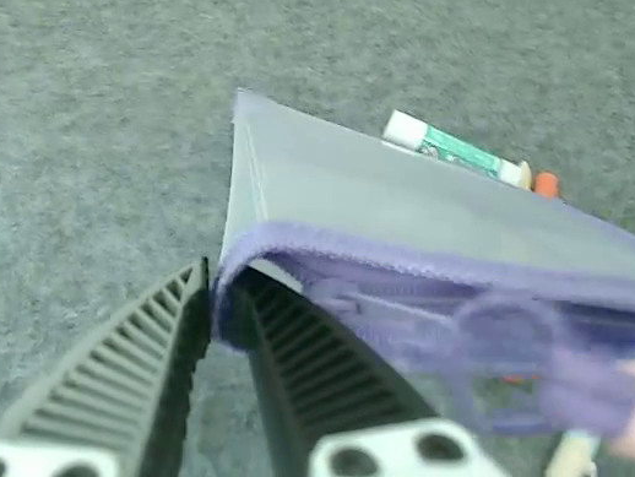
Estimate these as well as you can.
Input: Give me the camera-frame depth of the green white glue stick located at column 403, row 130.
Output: I'd say 0.327 meters.
